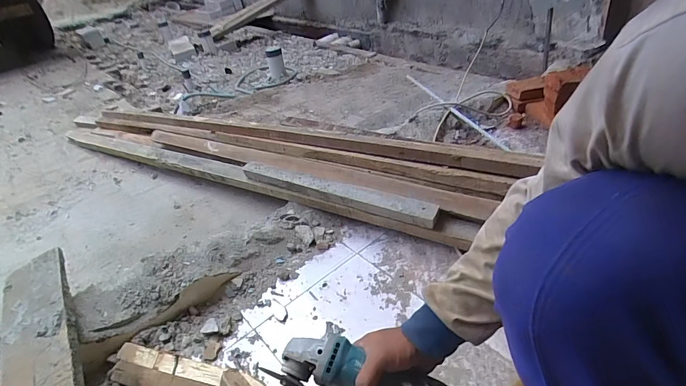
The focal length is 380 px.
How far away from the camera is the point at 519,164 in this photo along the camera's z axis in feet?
2.80

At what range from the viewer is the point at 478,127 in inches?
51.69

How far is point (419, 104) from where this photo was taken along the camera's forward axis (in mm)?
1691

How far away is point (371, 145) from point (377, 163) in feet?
0.18

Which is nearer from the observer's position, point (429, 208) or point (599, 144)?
point (599, 144)

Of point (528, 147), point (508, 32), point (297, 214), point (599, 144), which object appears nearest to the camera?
point (599, 144)

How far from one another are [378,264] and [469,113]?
2.472 ft

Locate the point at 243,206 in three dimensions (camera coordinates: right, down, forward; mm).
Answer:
(-299, 41, 1137)

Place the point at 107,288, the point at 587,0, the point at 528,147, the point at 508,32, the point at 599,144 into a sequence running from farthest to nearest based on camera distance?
1. the point at 508,32
2. the point at 587,0
3. the point at 528,147
4. the point at 107,288
5. the point at 599,144

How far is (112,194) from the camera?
1.31 meters

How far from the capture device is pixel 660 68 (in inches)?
7.31

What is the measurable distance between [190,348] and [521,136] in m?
1.16

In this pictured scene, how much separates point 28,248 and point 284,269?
0.80m

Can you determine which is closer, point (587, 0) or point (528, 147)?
point (528, 147)

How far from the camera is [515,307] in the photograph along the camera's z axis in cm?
25.3

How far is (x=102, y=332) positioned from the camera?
729 mm

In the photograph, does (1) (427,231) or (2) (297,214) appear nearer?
(1) (427,231)

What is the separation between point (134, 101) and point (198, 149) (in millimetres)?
1445

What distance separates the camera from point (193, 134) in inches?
53.47

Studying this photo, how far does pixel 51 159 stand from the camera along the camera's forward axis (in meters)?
1.60

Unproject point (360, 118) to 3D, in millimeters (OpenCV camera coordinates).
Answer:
(77, -319, 1611)

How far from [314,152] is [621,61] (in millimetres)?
934

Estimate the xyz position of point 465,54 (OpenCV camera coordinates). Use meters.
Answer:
(0.875, -0.984, 2.674)
